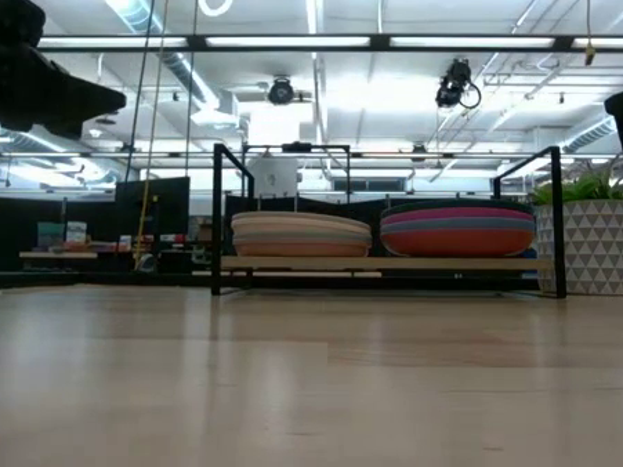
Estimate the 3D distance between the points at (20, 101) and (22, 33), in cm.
8.5
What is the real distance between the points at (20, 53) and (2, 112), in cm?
6.2
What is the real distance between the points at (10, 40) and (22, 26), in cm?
1.7
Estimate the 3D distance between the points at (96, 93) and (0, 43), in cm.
8.9
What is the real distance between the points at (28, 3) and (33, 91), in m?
0.083
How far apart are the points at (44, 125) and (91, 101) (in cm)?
5.5
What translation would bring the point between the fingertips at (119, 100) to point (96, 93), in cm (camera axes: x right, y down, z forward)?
-1.5, -0.3, -1.1
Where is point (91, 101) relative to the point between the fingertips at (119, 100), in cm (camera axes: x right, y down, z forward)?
-1.8, 0.4, -1.2
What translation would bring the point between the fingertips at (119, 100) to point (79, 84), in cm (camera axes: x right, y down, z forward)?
-2.6, -0.9, -1.5
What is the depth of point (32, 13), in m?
0.395
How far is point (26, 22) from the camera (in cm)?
39.4
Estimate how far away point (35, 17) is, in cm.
40.0
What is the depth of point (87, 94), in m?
0.377
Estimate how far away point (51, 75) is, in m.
0.368
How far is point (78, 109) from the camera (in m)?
0.376
